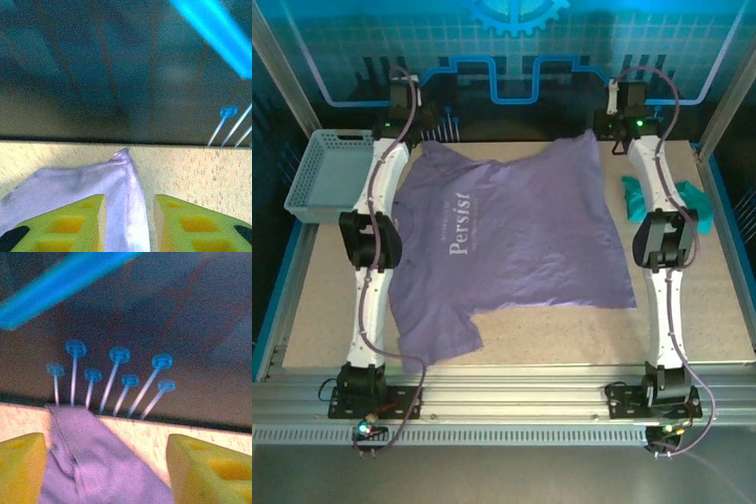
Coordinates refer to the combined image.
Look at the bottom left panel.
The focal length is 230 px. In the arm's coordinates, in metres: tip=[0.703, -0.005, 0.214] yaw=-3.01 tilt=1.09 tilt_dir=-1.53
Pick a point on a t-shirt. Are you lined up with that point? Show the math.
T-shirt: pixel (90, 456)
Where the gripper would land if lowered vertically: (76, 492)
Gap right in the image ≈ 0.014 m
Gap up in the image ≈ 0.036 m
Image right, in the arm's axes = (cos(yaw), sin(yaw)) = (cos(-3.01), sin(-3.01)) = (-0.991, -0.131)
Image up, in the arm's axes = (-sin(yaw), cos(yaw)) = (0.131, -0.991)
Move = gap right × image right + gap up × image up = 0.014 × (-0.991, -0.131) + 0.036 × (0.131, -0.991) = (-0.009, -0.038) m
Goal = tip + move = (0.703, -0.005) + (-0.009, -0.038) = (0.694, -0.043) m
Length of the move = √((-0.009)² + (-0.038)²) = 0.039 m
Lined up (within 0.02 m)? 0.039 ≥ 0.02, so no
